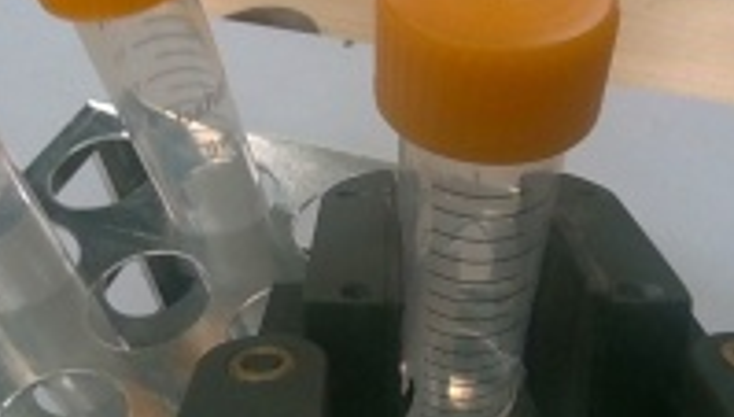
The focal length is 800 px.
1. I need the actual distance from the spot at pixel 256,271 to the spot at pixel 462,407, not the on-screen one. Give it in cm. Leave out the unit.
4.5
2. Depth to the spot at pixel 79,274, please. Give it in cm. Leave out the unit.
12.6
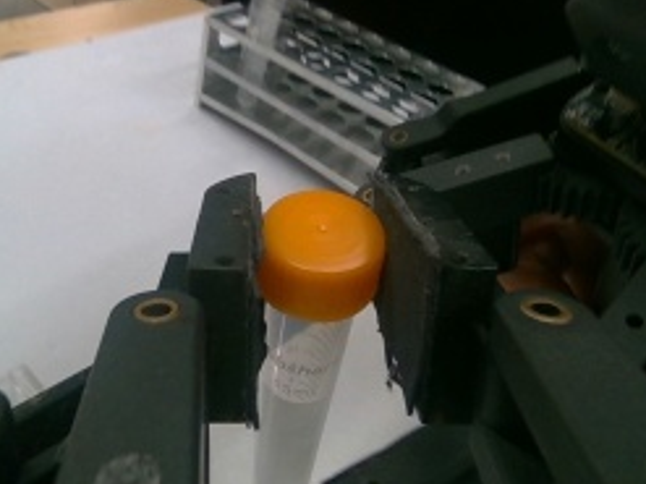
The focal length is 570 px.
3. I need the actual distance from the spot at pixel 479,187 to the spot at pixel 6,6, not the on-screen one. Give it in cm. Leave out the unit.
231.7
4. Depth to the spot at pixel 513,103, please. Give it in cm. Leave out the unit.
16.3
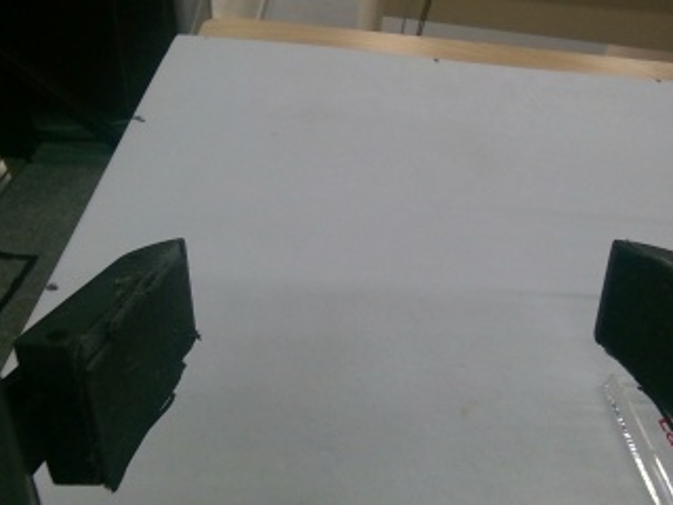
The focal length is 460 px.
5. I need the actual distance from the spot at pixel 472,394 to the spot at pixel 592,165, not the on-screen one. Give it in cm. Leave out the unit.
19.3
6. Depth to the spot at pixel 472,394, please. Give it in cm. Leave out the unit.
16.4
